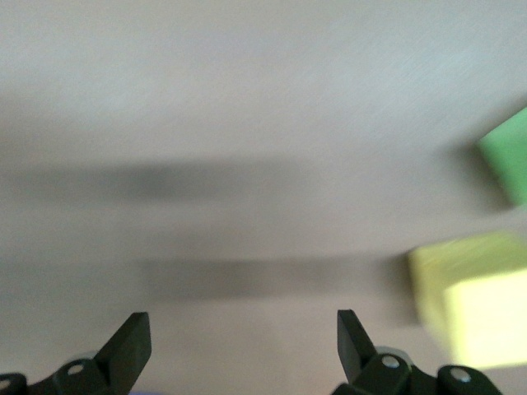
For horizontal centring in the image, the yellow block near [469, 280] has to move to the left.
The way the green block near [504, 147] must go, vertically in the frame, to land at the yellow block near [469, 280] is down.
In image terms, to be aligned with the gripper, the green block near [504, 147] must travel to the left.
